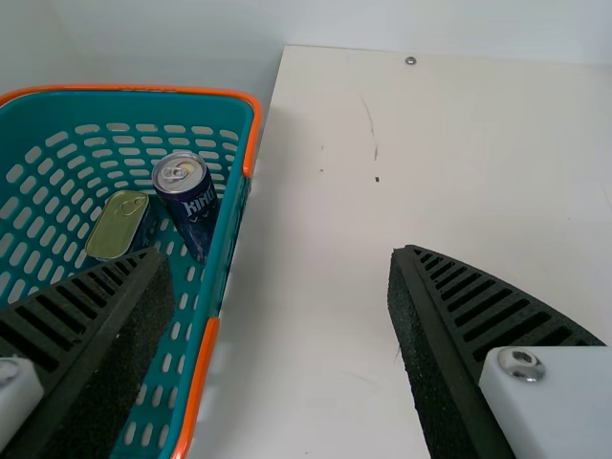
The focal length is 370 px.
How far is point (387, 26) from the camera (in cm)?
47.5
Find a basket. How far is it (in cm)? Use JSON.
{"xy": [81, 142], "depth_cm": 44.3}
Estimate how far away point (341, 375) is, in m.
0.28
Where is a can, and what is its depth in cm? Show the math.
Position in the image: (182, 177)
Endpoints: (170, 216), (215, 194)
Size in the image = sqrt((215 - 170)**2 + (216 - 194)**2) = 50 px
True size ~ 5.3 cm
Depth = focal length * true size / size in the image = 370 * 5.3 / 50 = 39.2 cm
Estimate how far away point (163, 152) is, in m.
0.47
